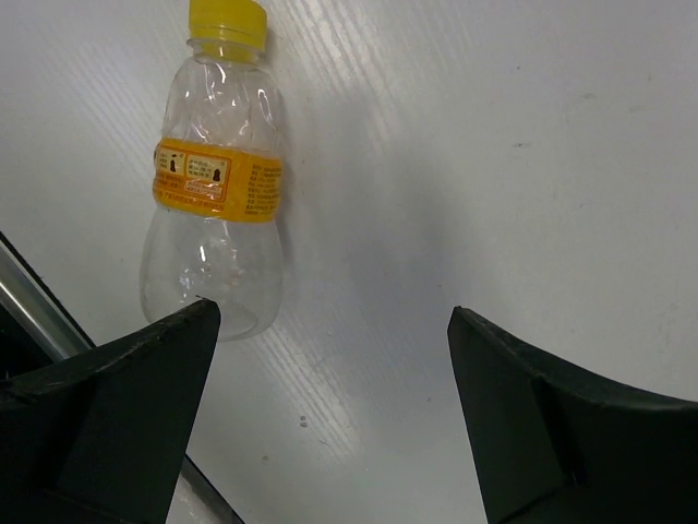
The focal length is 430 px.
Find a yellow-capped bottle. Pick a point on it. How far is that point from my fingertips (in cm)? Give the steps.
Where the fingertips would meet: at (331, 314), depth ≈ 14.9 cm
Yellow-capped bottle: at (212, 245), depth ≈ 19.5 cm
Forward = object depth − fingertip depth = 19.5 − 14.9 = 4.6 cm
Right of the fingertips ≈ -5.6 cm
Down from the fingertips ≈ -2.6 cm
Distance = √(forward² + right² + down²) = √(4.6² + (-5.6)² + (-2.6)²) = 7.7 cm
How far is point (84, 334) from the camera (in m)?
0.261
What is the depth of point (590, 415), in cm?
6.3
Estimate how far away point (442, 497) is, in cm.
30.5
